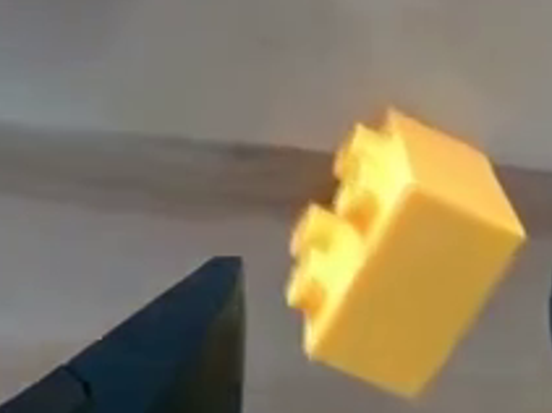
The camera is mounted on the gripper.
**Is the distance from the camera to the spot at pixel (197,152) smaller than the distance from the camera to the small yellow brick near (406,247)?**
no

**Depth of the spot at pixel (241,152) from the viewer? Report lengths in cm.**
15

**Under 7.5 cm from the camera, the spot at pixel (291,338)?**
no

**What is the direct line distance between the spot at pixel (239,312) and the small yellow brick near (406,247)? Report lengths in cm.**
3

